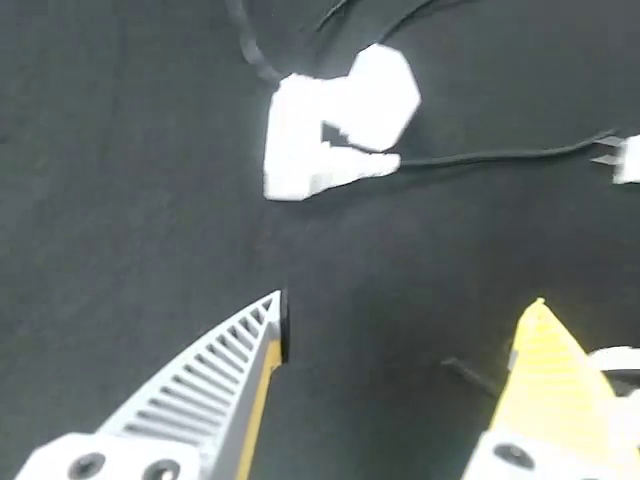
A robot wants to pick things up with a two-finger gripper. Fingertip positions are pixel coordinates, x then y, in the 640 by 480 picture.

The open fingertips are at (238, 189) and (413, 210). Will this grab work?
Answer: No

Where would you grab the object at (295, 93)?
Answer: [[254, 115], [425, 141]]

